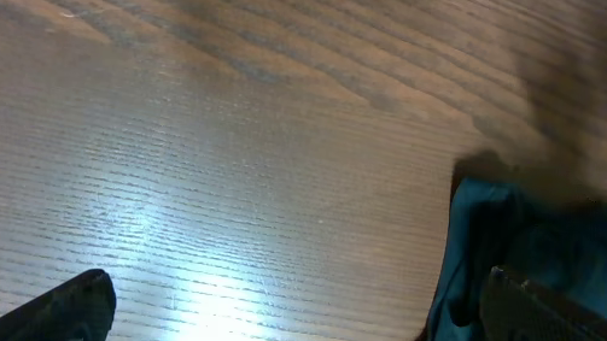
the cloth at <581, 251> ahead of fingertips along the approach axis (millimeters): 148
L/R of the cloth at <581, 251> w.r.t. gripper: right
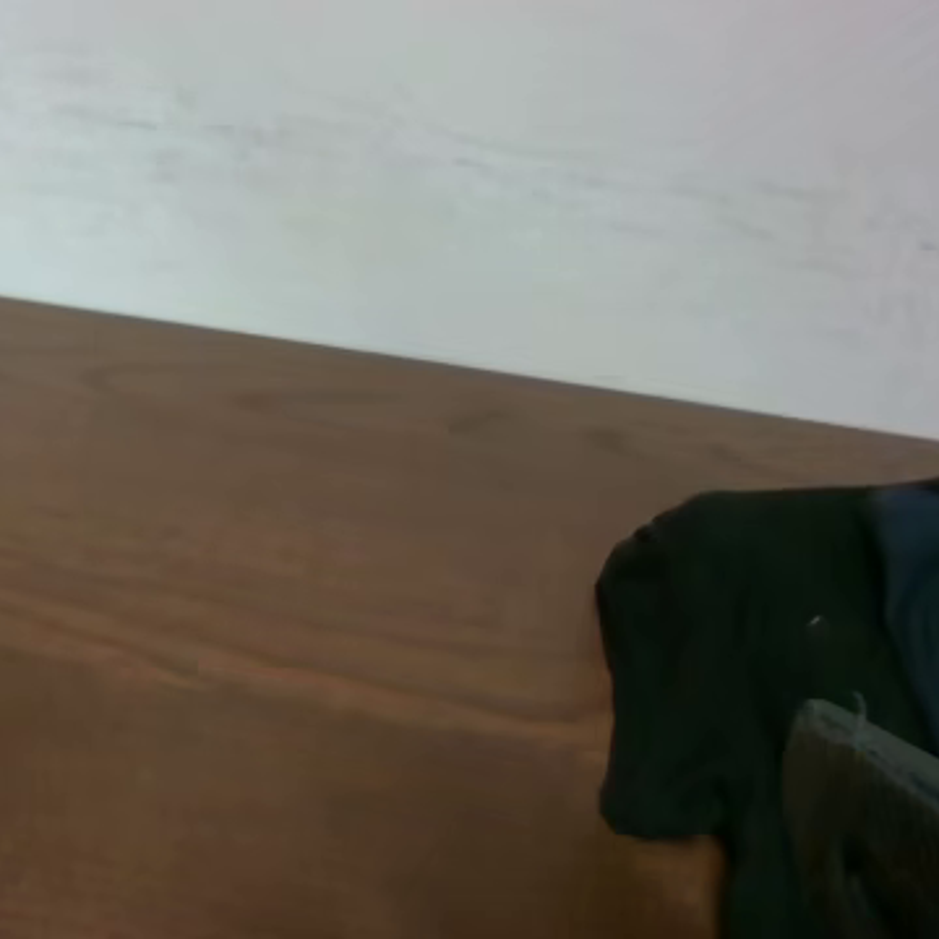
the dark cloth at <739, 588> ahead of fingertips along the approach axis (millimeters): 221
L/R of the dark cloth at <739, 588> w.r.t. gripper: right
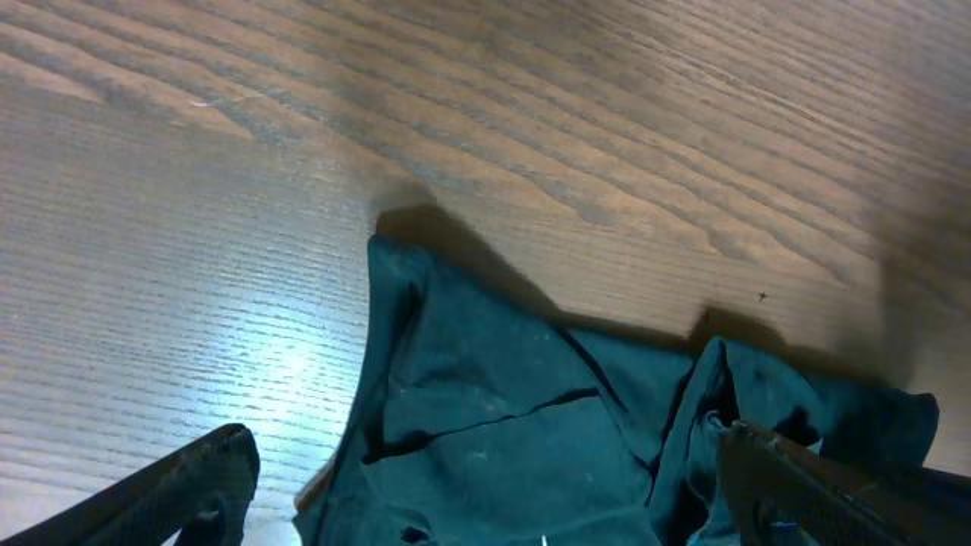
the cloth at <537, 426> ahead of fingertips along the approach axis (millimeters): 120
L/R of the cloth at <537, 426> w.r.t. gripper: right
